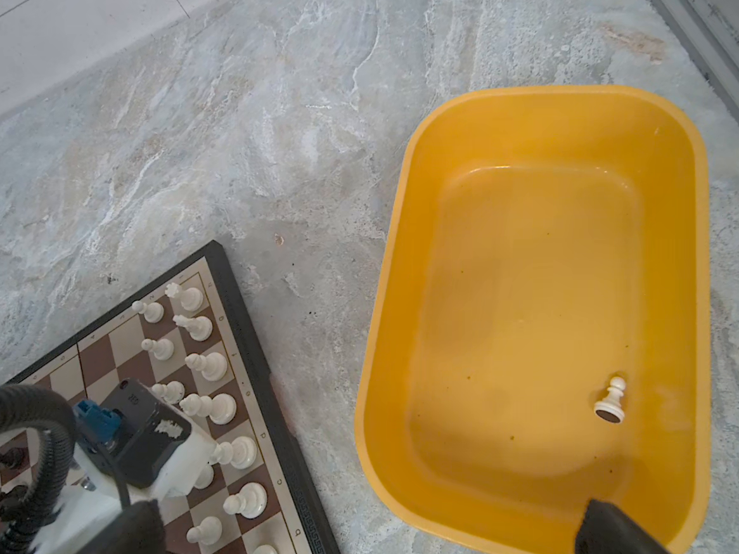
[request] If the pawn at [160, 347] were removed, would the number of items to the right of the gripper, from the camera's view, go down?
(A) yes
(B) no
[reply] (B) no
[request] Scanning the camera image from right to left, does the pawn show up earlier than the gripper?
(A) yes
(B) no
[reply] (B) no
[request] Would cropping away the right half of this picture keep the part of the board at [101, 355] in view?
(A) no
(B) yes
[reply] (B) yes
